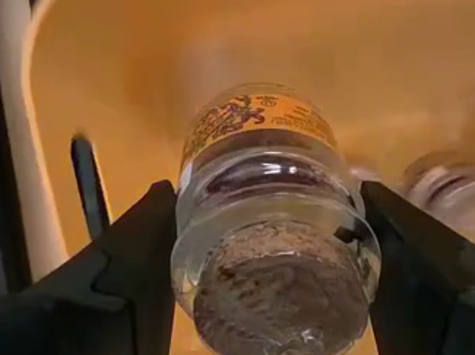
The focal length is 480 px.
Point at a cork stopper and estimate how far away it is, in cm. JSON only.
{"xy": [282, 298], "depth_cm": 7.2}
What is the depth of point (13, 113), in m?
0.233
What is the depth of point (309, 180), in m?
0.080
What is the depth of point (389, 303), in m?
0.080
